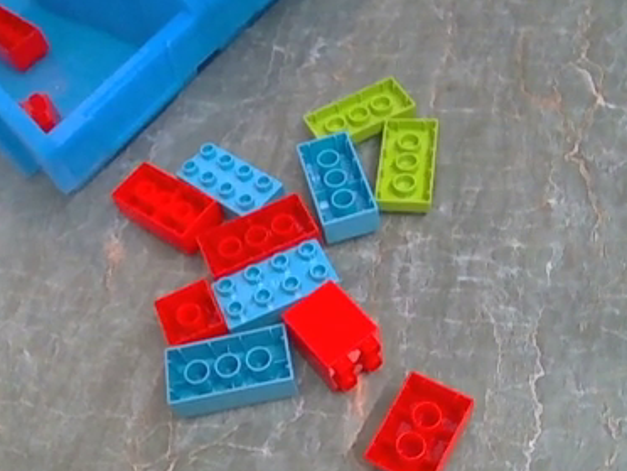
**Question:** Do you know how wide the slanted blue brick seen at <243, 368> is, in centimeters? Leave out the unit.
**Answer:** 3.5

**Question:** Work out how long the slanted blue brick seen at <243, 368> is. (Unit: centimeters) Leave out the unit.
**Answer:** 6.4

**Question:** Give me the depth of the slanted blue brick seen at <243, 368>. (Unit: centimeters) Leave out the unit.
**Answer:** 33.2

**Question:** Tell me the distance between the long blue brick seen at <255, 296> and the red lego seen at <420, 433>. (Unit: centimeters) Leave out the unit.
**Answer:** 10.9

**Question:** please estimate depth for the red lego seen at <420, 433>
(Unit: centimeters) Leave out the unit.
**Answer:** 29.8

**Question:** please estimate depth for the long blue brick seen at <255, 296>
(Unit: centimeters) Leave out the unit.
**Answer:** 34.9

